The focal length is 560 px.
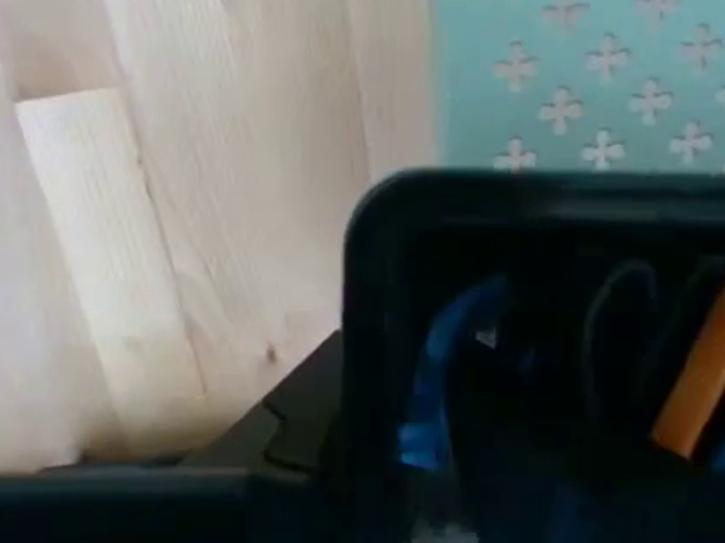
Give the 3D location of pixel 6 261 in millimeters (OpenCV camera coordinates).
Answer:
(-159, -5, 246)

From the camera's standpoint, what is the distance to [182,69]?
0.722 feet

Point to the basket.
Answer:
(582,249)

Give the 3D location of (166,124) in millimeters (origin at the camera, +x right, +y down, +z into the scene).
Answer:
(-81, -60, 227)

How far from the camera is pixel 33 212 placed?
0.238 metres

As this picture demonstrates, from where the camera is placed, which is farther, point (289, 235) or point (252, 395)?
point (252, 395)

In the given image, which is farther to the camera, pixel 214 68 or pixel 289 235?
pixel 289 235

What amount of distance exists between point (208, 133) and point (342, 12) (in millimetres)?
72

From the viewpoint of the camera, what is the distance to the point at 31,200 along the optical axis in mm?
237

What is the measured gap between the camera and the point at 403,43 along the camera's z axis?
220 millimetres

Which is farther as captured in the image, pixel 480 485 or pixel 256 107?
pixel 256 107

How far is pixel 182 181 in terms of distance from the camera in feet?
0.774

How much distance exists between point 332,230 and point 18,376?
0.554 ft

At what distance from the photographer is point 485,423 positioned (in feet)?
0.277

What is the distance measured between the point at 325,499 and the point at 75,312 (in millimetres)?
233

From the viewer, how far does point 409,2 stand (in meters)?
0.214

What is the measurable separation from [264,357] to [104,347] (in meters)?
0.076

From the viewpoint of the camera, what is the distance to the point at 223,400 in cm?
27.5
